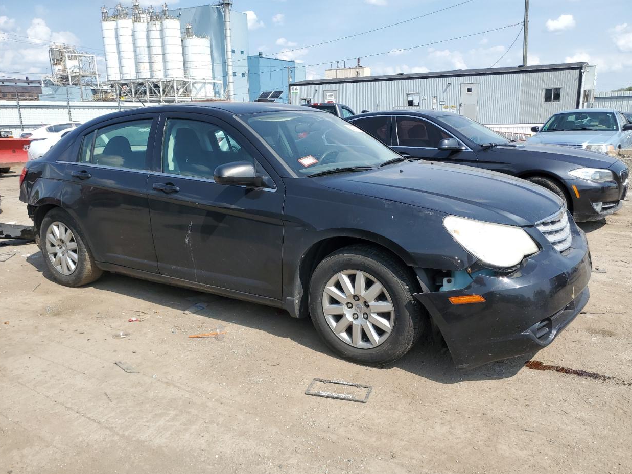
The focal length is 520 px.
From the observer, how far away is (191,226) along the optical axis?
13.2ft

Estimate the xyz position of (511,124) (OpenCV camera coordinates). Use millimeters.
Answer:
(11640, -6687, 30901)

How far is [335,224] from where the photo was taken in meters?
3.35

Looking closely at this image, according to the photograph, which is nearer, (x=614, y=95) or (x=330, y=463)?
(x=330, y=463)

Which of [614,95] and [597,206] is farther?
[614,95]

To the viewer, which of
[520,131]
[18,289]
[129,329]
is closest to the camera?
[129,329]

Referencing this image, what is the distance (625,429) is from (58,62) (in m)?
68.0

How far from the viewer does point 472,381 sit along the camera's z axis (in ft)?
10.7

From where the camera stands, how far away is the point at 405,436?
2739 mm

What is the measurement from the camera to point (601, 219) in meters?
7.75

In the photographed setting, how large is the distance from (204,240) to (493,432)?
241 cm

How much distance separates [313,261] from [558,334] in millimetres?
1622

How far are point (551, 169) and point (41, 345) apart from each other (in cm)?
607

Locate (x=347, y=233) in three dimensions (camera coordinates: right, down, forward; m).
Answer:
(0.20, -0.02, 3.32)

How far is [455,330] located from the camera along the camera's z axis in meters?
3.03

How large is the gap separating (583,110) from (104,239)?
451 inches

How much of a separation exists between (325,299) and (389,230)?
68cm

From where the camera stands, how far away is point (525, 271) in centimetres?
297

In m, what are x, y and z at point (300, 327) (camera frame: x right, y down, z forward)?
(-0.12, 0.73, 4.16)

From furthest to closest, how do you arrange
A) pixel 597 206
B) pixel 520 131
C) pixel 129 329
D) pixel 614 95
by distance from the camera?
pixel 614 95
pixel 520 131
pixel 597 206
pixel 129 329

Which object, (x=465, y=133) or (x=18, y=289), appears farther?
(x=465, y=133)

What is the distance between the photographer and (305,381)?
3.33 m

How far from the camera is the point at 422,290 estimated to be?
315cm
